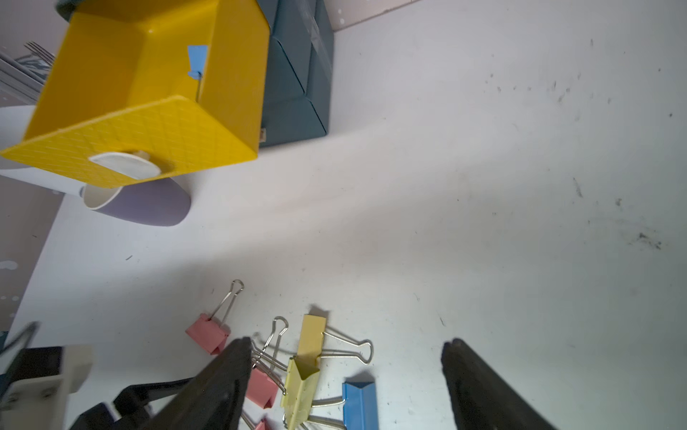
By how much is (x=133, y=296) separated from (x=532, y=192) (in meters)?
0.56

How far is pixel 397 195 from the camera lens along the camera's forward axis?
305 mm

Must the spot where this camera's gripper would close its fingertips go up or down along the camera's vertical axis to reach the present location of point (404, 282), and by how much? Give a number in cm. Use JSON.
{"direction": "down", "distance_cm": 2.2}

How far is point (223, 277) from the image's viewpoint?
0.34 metres

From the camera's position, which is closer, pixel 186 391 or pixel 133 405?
pixel 186 391

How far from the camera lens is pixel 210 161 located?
19.5 cm

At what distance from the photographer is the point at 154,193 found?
0.33 meters

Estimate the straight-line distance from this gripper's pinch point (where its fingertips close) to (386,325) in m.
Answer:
0.18

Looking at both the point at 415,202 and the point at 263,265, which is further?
the point at 263,265

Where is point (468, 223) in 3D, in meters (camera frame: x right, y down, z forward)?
(0.139, 0.011, 0.270)

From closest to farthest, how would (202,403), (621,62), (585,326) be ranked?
(202,403) → (585,326) → (621,62)

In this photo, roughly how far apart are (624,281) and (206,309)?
0.46 m

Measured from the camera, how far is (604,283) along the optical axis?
220mm

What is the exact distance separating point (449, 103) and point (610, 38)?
0.20 m

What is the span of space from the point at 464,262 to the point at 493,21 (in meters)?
0.34

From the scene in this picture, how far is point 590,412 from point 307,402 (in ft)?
0.79

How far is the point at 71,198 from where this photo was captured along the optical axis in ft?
1.68

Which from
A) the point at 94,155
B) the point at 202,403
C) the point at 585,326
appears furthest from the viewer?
the point at 585,326

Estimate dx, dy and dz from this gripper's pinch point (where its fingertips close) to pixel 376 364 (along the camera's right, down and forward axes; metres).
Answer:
(0.032, 0.095, 0.154)

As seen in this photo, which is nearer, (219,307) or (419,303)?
(419,303)

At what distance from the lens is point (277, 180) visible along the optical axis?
36.9 centimetres

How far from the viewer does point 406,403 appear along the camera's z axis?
23.1 cm

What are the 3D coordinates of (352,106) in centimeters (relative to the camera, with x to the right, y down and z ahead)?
(1.3, -15.3, 37.6)

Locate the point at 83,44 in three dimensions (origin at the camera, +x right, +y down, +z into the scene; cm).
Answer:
(-25.1, -15.0, 23.1)

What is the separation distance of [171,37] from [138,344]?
1.228 feet

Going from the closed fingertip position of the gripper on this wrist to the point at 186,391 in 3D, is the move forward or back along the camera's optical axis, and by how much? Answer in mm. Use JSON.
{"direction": "back", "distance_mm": 27}

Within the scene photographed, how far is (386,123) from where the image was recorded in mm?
348
